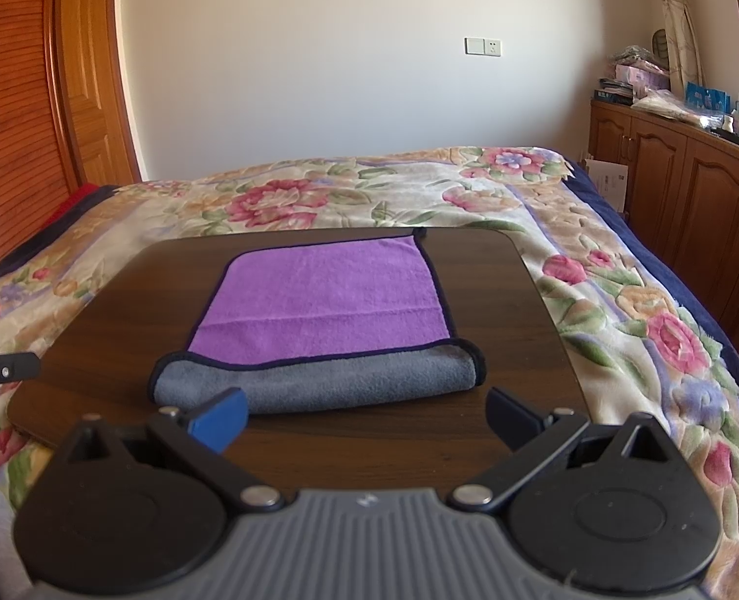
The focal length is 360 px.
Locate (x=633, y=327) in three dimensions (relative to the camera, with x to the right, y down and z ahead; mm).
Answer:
(307, 30, 339)

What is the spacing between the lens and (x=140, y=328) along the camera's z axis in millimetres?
377

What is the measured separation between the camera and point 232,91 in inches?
56.37

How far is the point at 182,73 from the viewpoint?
1.363m

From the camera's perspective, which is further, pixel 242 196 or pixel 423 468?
pixel 242 196

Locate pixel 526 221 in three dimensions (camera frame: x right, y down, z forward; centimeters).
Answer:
(27.0, -13.6, 57.1)

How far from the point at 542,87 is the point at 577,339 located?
4.980ft

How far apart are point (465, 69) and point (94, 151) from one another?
175.7cm

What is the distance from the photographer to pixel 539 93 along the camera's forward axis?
4.314 feet

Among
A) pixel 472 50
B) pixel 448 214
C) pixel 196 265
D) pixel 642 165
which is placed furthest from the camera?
pixel 472 50

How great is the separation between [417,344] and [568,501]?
0.907 ft

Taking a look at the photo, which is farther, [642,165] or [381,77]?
[381,77]

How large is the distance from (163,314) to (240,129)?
146.7cm

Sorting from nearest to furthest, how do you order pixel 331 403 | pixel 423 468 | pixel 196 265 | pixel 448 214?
1. pixel 423 468
2. pixel 331 403
3. pixel 196 265
4. pixel 448 214

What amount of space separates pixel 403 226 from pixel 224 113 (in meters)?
1.433

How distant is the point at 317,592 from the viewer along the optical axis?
0.035m

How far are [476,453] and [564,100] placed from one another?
1.706 m

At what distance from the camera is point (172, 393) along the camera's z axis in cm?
26.0

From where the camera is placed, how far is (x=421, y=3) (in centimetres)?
116.0

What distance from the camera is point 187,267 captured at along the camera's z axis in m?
0.495

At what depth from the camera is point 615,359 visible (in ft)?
0.963

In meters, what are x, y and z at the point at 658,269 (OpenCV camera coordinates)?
(0.452, -0.050, 0.431)

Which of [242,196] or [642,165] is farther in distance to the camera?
[642,165]
